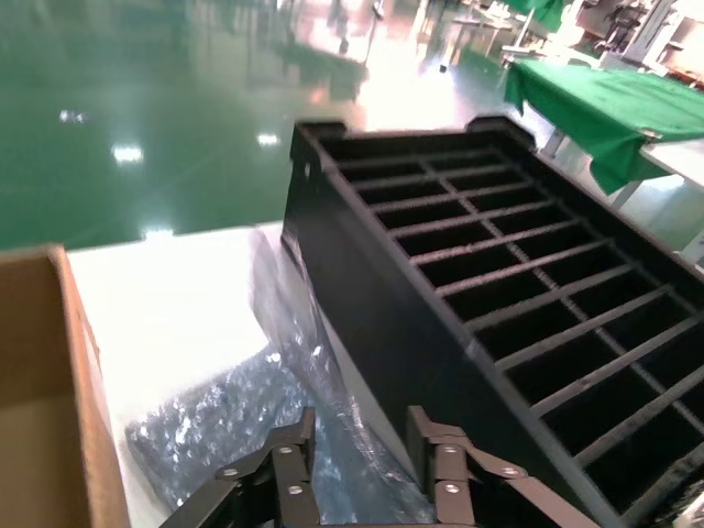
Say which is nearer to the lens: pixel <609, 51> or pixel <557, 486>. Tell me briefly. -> Depth-wise, of pixel <609, 51> and pixel <557, 486>, the nearer is pixel <557, 486>.
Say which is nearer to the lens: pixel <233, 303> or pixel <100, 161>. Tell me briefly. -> Depth-wise, of pixel <233, 303> and pixel <100, 161>, the nearer is pixel <233, 303>.
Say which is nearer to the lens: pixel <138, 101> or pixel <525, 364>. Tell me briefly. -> Depth-wise, of pixel <138, 101> and pixel <525, 364>, the nearer is pixel <525, 364>.
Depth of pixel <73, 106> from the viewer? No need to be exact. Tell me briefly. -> Pixel <73, 106> is at a depth of 2.3 m.
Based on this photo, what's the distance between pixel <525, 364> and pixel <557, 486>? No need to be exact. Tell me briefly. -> The estimated distance from pixel <557, 486> to pixel <525, 364> is 0.1 m.
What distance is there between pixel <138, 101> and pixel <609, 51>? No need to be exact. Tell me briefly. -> In the real scene, pixel <138, 101> and pixel <609, 51> are separated by 5.6 m, point to point.
